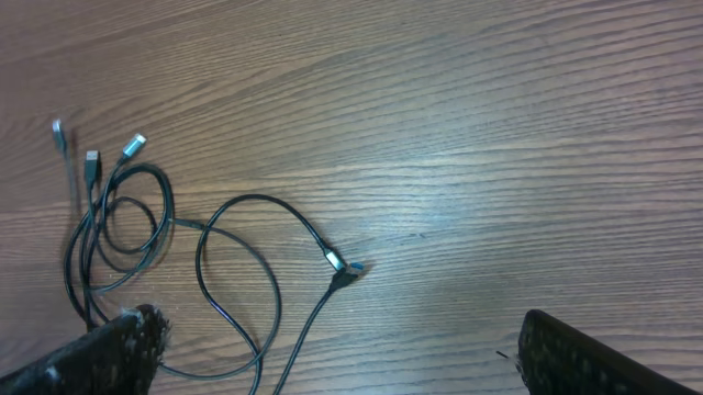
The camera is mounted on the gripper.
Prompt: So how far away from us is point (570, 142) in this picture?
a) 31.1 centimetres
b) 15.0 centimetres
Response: a

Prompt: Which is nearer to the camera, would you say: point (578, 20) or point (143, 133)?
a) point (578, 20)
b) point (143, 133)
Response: a

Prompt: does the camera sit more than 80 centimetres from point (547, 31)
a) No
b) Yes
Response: a

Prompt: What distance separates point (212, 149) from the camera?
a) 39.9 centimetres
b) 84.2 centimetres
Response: a

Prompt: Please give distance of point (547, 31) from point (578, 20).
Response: 2.7 centimetres

